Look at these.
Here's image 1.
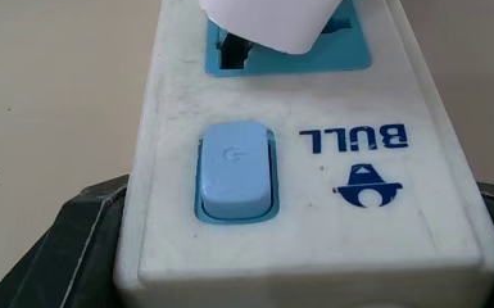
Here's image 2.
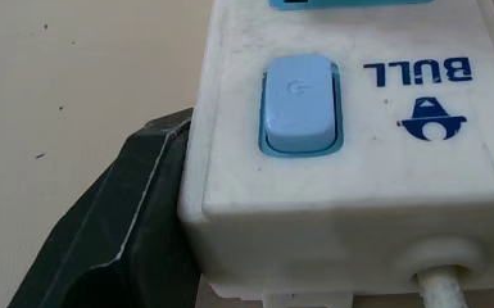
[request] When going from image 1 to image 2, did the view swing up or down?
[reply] Down.
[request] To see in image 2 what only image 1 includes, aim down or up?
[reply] Up.
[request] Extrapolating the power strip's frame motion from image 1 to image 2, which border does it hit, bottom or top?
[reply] Top.
